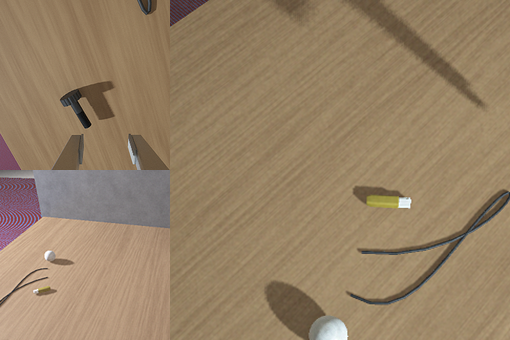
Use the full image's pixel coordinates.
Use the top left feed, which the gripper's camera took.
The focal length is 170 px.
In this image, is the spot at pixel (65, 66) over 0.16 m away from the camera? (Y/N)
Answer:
Y.
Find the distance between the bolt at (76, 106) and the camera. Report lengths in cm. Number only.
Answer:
19.5
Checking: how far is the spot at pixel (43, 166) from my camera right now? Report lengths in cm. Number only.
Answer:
24.3
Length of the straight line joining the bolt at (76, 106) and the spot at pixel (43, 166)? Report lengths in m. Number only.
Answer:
0.111
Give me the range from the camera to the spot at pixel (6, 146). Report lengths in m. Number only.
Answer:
1.382
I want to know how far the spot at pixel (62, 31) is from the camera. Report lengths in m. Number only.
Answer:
0.189
